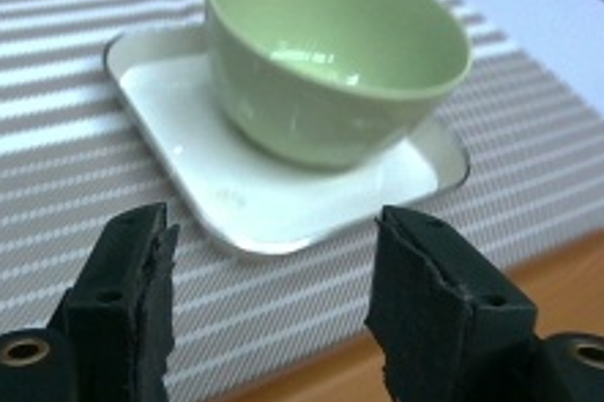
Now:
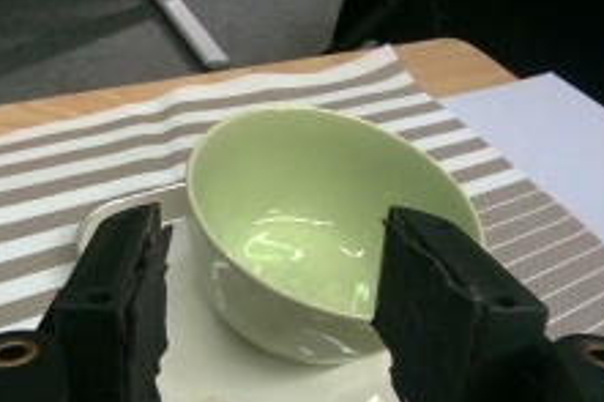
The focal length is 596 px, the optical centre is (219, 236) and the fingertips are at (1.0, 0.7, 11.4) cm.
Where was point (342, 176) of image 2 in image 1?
[348, 14]
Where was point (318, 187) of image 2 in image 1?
[326, 23]
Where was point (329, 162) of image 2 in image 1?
[337, 4]
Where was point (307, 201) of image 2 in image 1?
[314, 38]
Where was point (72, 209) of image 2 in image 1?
[96, 44]
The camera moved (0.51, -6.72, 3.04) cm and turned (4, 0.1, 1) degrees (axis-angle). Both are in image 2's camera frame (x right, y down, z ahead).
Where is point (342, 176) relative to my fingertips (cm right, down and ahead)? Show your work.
In image 1: (348, 14)
Lens distortion: small
Corrected for the turn = (348, 14) rotated by (-4, -0.1, -1) degrees = (340, 58)
Disparity in y = 58 − 176 = -118 px
Pixels from centre = 58 − 236 = -178 px
Depth = (focal length × move down − pixels from centre × move ahead) ÷ disparity = (596 × (-6.72) − (-178) × 3.04) ÷ (-118) = (-4005.12 − (-541.12)) ÷ (-118) = -3464 ÷ (-118) = 29.4 cm
Right of the camera = (x − centre x) × depth ÷ focal length = (342 − 219) × 29.4 ÷ 596 = 6.1 cm
Down from the camera = (y − centre y) × depth ÷ focal length = (176 − 236) × 29.4 ÷ 596 = -3.0 cm
From the fingertips = (right, down, depth) − fingertips = (6.1, -3.0, 29.4) − (1.0, 0.7, 11.4) = (5.1, -3.7, 18.0) cm
Between the fingers? no
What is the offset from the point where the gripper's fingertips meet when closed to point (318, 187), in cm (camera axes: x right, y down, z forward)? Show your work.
In image 1: (326, 23)
Lens distortion: small
Corrected for the turn = (326, 23) rotated by (-4, -0.1, -1) degrees = (319, 67)
Disparity in y = 67 − 187 = -120 px
Pixels from centre = 67 − 236 = -169 px
Depth = (focal length × move down − pixels from centre × move ahead) ÷ disparity = (596 × (-6.72) − (-169) × 3.04) ÷ (-120) = (-4005.12 − (-513.76)) ÷ (-120) = -3491.36 ÷ (-120) = 29.1 cm
Right of the camera = (x − centre x) × depth ÷ focal length = (318 − 219) × 29.1 ÷ 596 = 4.8 cm
Down from the camera = (y − centre y) × depth ÷ focal length = (187 − 236) × 29.1 ÷ 596 = -2.4 cm
From the fingertips = (right, down, depth) − fingertips = (4.8, -2.4, 29.1) − (1.0, 0.7, 11.4) = (3.8, -3.1, 17.7) cm
Between the fingers? no
